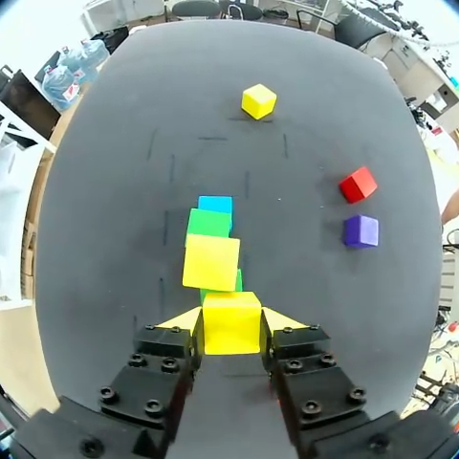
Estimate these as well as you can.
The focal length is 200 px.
Query: How wide is the small yellow cube seen at column 212, row 255, so I know how far to open the claw?
(A) 49 mm
(B) 80 mm
(C) 30 mm
Result: (C) 30 mm
Query: Depth check: which is nearer the camera, the small yellow cube seen at column 212, row 255 or the red cube seen at column 359, row 185?
(A) the red cube
(B) the small yellow cube
Result: (B) the small yellow cube
Query: what's the real distance the small yellow cube seen at column 212, row 255 to the purple cube seen at column 360, row 229
(A) 328 mm
(B) 663 mm
(C) 162 mm
Result: (C) 162 mm
